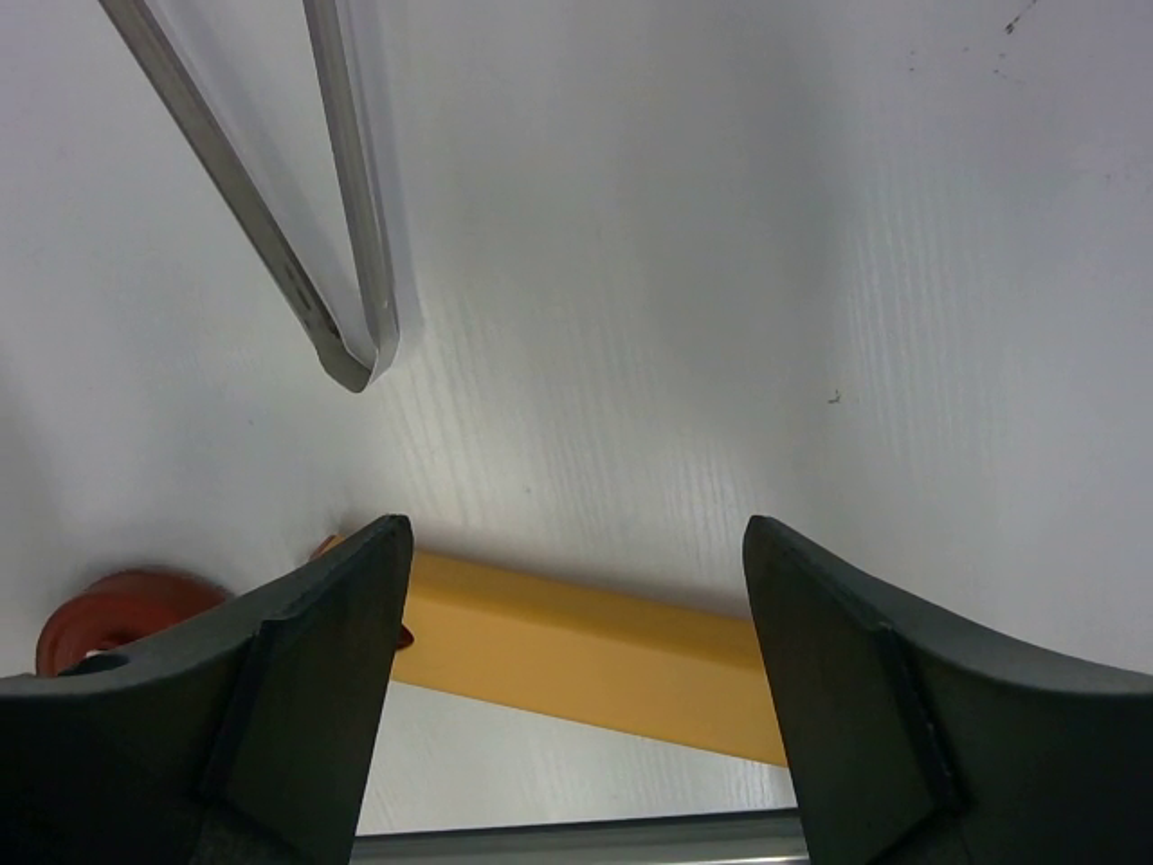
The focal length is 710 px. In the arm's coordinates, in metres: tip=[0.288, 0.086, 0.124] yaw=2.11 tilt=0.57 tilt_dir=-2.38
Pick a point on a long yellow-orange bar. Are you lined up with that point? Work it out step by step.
Long yellow-orange bar: pixel (590, 656)
Spot straight below the gripper: (623, 397)
Gap right in the image ~ -0.010 m
Gap up in the image ~ -0.094 m
Image right, in the arm's axes = (cos(yaw), sin(yaw)) = (cos(2.11), sin(2.11)) = (-0.513, 0.858)
Image up, in the arm's axes = (-sin(yaw), cos(yaw)) = (-0.858, -0.513)
Move = gap right * image right + gap up * image up = -0.010 * (-0.513, 0.858) + (-0.094) * (-0.858, -0.513) = (0.086, 0.040) m
Goal = tip + move = (0.288, 0.086) + (0.086, 0.040) = (0.374, 0.126) m
Distance to move = sqrt(0.086**2 + 0.040**2) = 0.095 m
Lined up (within 0.02 m)? 0.095 >= 0.02, so no
